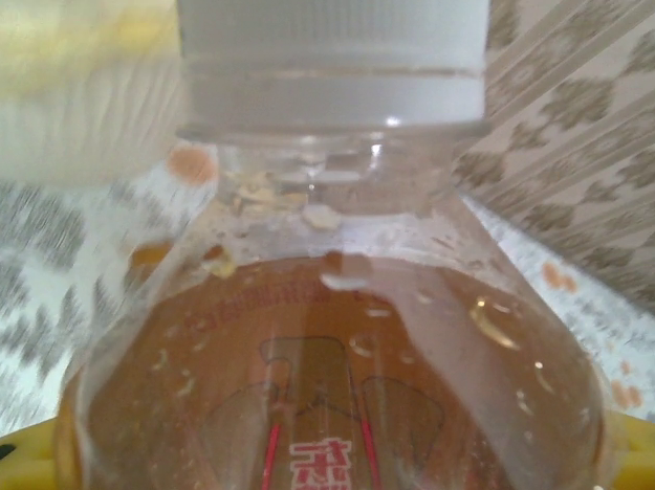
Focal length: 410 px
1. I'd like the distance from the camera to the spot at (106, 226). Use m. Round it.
0.30
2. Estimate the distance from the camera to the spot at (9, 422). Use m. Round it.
0.24
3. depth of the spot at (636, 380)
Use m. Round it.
0.58
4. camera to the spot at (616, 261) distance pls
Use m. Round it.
0.64
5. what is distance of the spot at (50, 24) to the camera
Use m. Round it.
0.15
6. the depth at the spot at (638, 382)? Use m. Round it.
0.58
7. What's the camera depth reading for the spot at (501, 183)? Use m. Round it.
0.55
